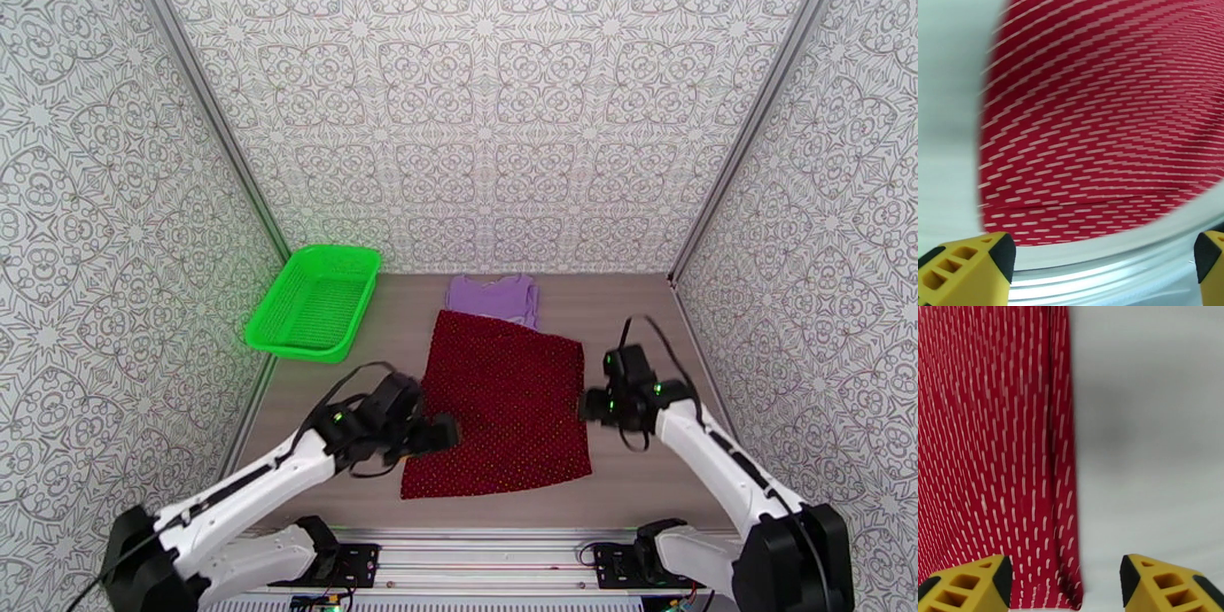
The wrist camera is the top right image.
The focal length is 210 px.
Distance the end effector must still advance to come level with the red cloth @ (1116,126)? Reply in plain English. The forward distance from the fingertips along the gripper's axis to the red cloth @ (1116,126) is 13.2 centimeters.
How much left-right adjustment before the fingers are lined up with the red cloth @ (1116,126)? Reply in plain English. For the fingers to line up with the red cloth @ (1116,126), the hand should shift 1.7 centimeters right.
